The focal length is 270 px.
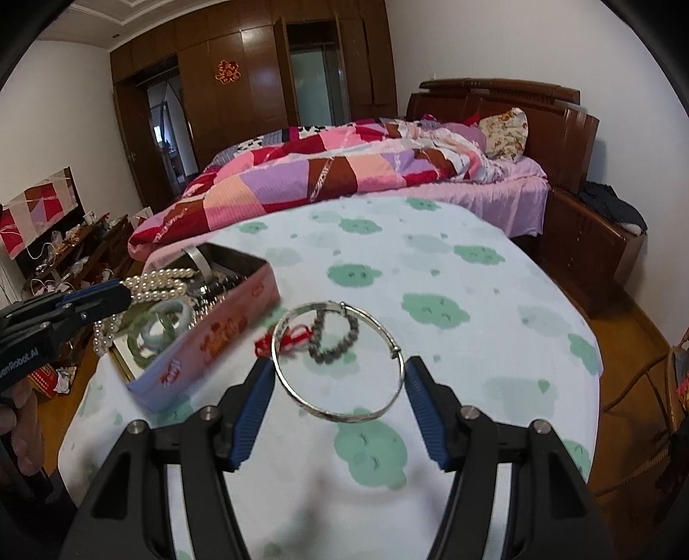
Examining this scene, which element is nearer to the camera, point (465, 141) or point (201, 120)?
point (465, 141)

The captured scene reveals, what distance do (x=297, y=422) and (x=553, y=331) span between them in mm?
252

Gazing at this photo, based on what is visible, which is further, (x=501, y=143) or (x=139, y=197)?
(x=139, y=197)

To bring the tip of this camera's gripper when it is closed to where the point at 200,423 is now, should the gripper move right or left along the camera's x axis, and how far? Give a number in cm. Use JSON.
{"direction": "left", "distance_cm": 4.4}

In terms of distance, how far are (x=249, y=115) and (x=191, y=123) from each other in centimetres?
73.8

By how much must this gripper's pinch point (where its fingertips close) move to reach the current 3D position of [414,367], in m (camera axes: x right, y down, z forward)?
(0.032, -0.005, -0.023)

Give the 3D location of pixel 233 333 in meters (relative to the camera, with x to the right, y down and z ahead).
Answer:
(-0.104, 0.040, 0.254)

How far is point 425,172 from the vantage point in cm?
96.9

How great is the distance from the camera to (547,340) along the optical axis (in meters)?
0.190

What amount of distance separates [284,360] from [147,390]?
0.131m

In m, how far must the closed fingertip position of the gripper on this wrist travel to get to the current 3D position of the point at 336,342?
0.113

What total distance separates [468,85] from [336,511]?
7.959ft

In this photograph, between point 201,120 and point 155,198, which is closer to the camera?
point 201,120

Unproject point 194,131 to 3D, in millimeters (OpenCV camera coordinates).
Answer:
(-1723, -1982, 2431)

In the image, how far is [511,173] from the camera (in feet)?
3.336

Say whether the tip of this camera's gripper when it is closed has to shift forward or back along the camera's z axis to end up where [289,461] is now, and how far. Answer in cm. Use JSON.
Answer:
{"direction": "forward", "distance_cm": 3.0}

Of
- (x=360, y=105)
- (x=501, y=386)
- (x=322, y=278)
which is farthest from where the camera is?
(x=360, y=105)

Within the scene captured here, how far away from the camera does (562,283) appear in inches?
40.07

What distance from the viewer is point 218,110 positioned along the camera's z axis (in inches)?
93.00

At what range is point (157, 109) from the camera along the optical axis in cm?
266.2

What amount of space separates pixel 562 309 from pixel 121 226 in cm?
264.5

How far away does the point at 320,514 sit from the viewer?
12.6cm

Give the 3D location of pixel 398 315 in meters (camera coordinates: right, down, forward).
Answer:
(0.062, 0.021, 0.256)

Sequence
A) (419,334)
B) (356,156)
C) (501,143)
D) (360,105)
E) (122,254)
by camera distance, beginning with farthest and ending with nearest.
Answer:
(360,105) > (122,254) > (501,143) > (356,156) > (419,334)

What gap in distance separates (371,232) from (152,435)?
36.7 cm

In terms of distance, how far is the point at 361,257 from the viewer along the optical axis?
34.0 centimetres

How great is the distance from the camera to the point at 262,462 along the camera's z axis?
158 mm
